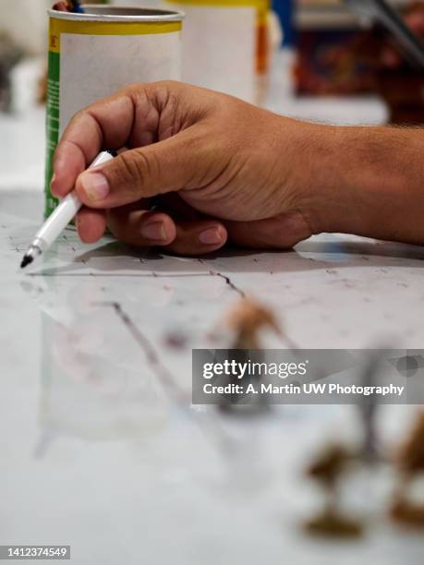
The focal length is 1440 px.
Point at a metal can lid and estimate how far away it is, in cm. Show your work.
Pixel: (119, 14)
Opposite edges: (47, 12), (184, 16)
Apparent size = sqrt((184 - 47)^2 + (16 - 12)^2) = 137 px
Actual size ≈ 7.1 cm
Depth = focal length * actual size / apparent size = 1440 * 7.1 / 137 = 74.6 cm
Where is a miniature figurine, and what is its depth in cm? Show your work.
Pixel: (241, 354)
Opposite edges: (243, 413), (251, 298)
Apparent size = sqrt((251 - 243)^2 + (413 - 298)^2) = 115 px
Actual size ≈ 4.8 cm
Depth = focal length * actual size / apparent size = 1440 * 4.8 / 115 = 60.1 cm
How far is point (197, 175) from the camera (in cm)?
68.6
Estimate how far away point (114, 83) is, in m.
0.73
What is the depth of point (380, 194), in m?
0.72
